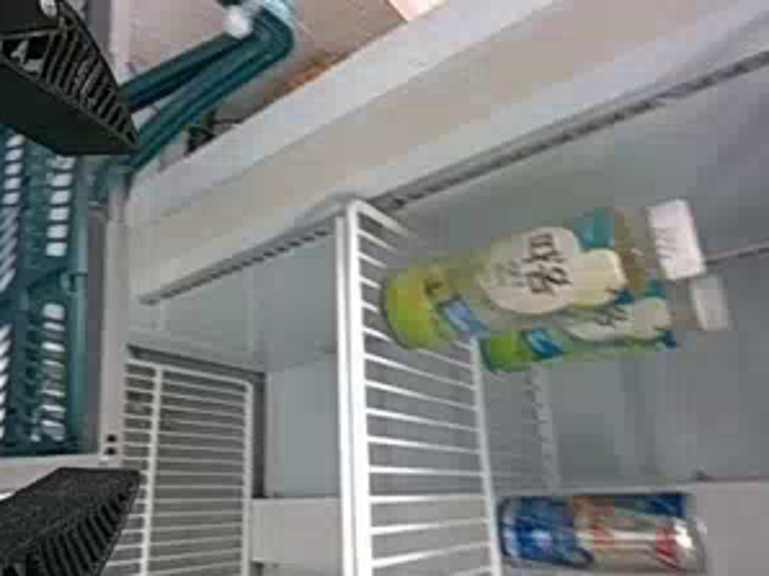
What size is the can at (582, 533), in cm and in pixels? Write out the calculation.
Actual size: about 12.8 cm
Edges: (501, 533), (698, 533)
Size in the image = 698 - 501 = 197 px
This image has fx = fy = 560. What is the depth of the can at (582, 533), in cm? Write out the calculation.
Depth = focal length * actual size / size in the image = 560 * 12.8 / 197 = 36.4 cm
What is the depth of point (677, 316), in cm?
39.3
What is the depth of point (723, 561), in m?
0.466
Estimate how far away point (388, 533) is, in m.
0.330
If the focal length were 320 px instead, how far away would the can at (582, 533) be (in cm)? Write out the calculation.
Depth = focal length * actual size / size in the image = 320 * 12.8 / 197 = 20.8 cm
